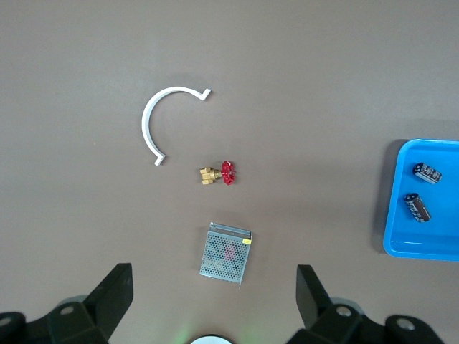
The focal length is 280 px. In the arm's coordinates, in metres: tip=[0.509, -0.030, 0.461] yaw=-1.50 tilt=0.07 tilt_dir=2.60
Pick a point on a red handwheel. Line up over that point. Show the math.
Red handwheel: pixel (228, 172)
Spot straight below the gripper: (235, 173)
Gap right in the picture: about -0.014 m
Gap up in the picture: about 0.007 m
Picture right, in the arm's axes = (cos(yaw), sin(yaw)) = (cos(-1.50), sin(-1.50)) = (0.071, -0.997)
Picture up, in the arm's axes = (-sin(yaw), cos(yaw)) = (0.997, 0.071)
Move = gap right * picture right + gap up * picture up = -0.014 * (0.071, -0.997) + 0.007 * (0.997, 0.071) = (0.006, 0.014) m
Target = tip + move = (0.509, -0.030) + (0.006, 0.014) = (0.515, -0.016) m
Distance to move = sqrt(0.006^2 + 0.014^2) = 0.015 m
Lined up before the move (within 0.02 m)? 0.015 < 0.02, so yes
